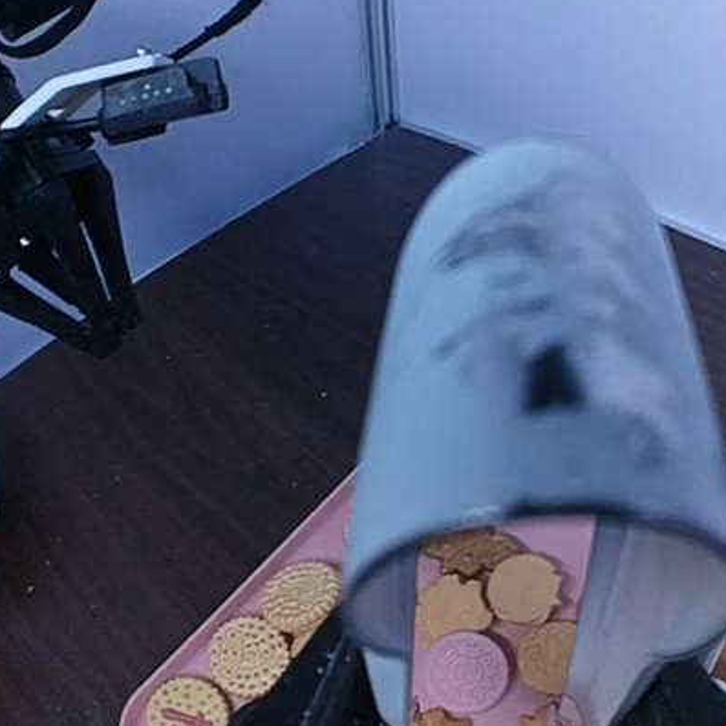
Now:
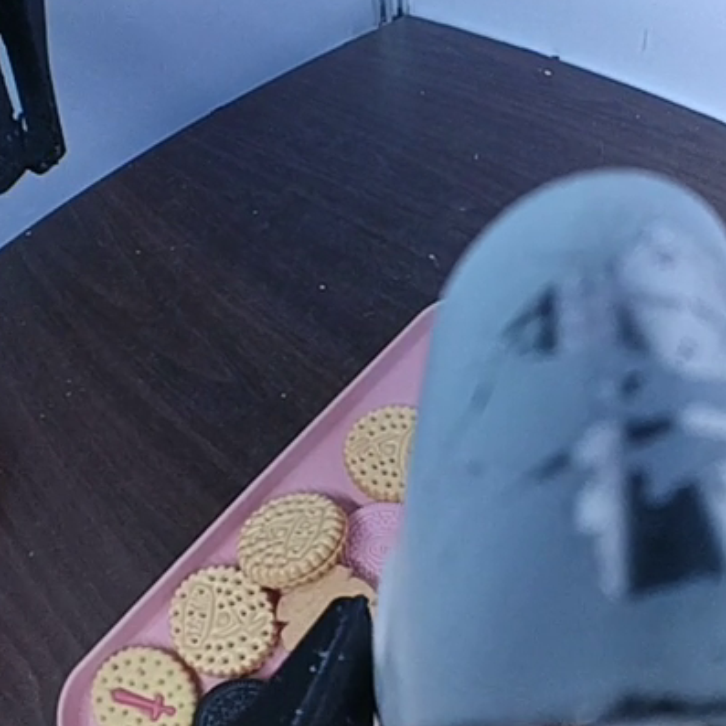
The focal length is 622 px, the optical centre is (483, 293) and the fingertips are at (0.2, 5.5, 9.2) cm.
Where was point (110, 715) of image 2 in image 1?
out of view
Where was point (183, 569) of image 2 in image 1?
[219, 619]
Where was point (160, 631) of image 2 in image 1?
[201, 665]
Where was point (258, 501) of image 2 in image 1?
[276, 568]
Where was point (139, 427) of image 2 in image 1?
[179, 507]
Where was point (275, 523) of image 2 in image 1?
[290, 584]
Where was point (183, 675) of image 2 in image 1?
[219, 698]
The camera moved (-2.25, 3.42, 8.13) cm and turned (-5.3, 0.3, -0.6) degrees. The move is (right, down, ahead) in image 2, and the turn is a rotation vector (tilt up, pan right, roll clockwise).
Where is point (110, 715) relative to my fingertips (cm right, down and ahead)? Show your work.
In image 1: out of view, so can't triangulate
Depth by eye ≈ 17.6 cm
Right of the camera ≈ -14.8 cm
Down from the camera ≈ 16.8 cm
Offset = (right, down, depth) − fingertips = (-14.8, 16.8, 17.6) − (0.2, 5.5, 9.2) = (-15.0, 11.3, 8.4) cm
Between the fingers? no
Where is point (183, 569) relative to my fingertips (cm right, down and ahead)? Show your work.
In image 1: (219, 619)
Lens distortion: too large to triangulate
Depth by eye ≈ 22.4 cm
Right of the camera ≈ -12.7 cm
Down from the camera ≈ 11.7 cm
Offset = (right, down, depth) − fingertips = (-12.7, 11.7, 22.4) − (0.2, 5.5, 9.2) = (-12.9, 6.2, 13.2) cm
Between the fingers? no
